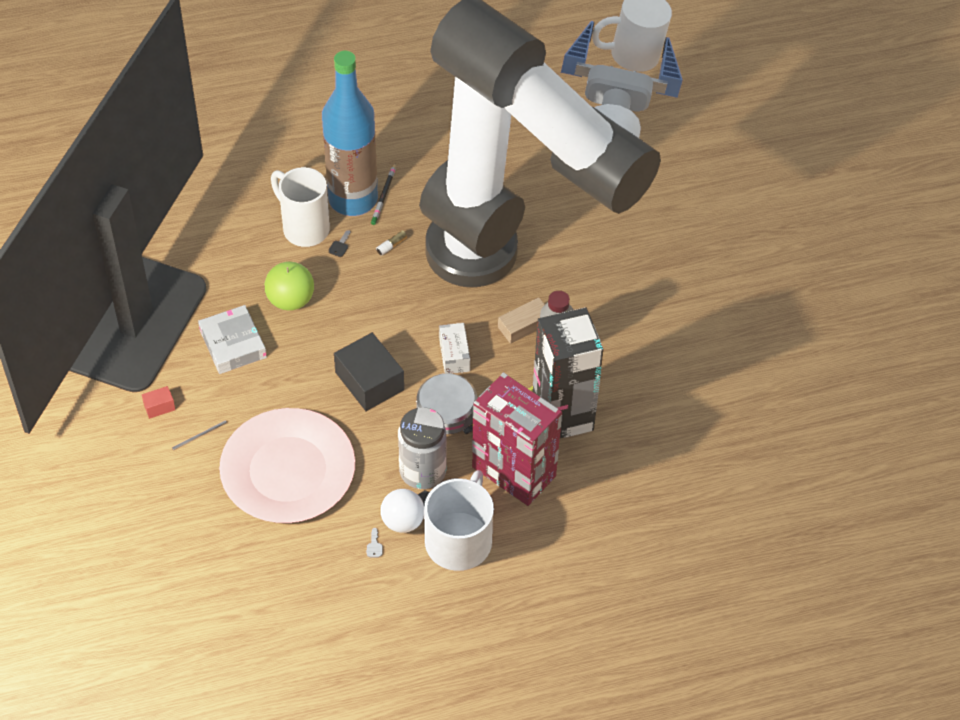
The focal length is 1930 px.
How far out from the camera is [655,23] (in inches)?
110.12

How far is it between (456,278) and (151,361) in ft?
1.502

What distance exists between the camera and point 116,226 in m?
2.583

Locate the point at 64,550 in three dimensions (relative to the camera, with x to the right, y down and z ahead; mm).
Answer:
(-556, 255, 2583)

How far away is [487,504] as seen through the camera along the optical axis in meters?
2.557

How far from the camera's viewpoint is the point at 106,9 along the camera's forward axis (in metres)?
3.163

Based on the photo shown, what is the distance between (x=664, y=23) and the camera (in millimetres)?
2799

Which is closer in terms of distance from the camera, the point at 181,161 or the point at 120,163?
the point at 120,163

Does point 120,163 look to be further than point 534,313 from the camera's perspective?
No

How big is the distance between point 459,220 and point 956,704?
0.947 meters

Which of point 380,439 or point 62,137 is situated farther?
point 62,137

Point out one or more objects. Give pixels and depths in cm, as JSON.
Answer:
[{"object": "monitor", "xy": [102, 235], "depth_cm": 259.0}, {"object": "jar", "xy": [422, 448], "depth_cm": 256.0}]

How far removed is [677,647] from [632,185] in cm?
63.6

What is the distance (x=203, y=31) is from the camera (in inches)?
123.55

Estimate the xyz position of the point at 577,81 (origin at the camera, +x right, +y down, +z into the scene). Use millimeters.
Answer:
(156, -446, 3088)

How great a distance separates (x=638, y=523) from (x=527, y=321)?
35.3 cm

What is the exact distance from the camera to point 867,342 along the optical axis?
9.190ft

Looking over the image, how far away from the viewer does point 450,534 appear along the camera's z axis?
2.602 metres
